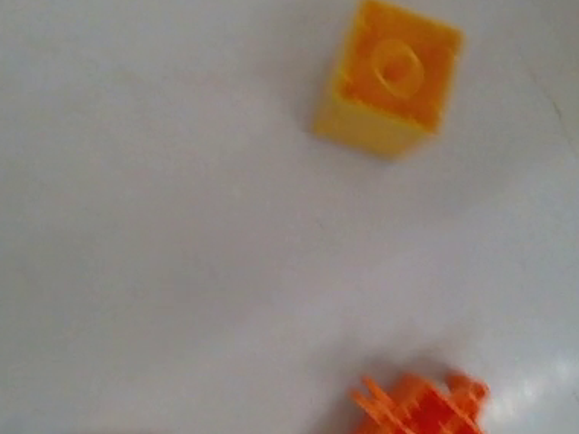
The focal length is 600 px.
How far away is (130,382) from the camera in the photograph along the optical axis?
0.19 m

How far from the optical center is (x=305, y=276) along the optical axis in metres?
0.20

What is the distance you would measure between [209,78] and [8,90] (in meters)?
0.06

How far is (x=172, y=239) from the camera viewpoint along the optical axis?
0.637ft

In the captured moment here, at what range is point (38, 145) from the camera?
0.19m

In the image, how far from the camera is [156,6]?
0.20 metres

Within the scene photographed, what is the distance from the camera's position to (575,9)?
22.4 centimetres

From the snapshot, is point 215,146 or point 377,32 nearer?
point 377,32

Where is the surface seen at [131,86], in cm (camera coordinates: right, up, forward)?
(-5.1, 4.2, 19.7)

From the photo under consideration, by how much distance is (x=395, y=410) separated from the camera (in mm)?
178

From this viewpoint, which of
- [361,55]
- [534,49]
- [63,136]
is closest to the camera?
[361,55]

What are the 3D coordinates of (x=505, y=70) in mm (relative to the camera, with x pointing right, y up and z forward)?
(78, 52, 217)

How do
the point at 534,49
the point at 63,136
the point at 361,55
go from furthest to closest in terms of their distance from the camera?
the point at 534,49 > the point at 63,136 > the point at 361,55

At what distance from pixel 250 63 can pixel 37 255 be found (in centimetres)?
9.3

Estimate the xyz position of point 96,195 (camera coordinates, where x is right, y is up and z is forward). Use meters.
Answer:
(-0.061, 0.007, 0.192)

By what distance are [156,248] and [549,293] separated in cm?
13.8

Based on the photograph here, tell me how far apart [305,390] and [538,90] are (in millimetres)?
136

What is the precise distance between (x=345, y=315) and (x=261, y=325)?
28 mm

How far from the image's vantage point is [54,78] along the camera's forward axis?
19.4 centimetres

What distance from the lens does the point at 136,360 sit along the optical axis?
0.618 ft

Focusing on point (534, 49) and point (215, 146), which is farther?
point (534, 49)

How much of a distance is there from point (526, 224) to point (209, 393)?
4.92 inches

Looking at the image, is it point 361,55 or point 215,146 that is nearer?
point 361,55
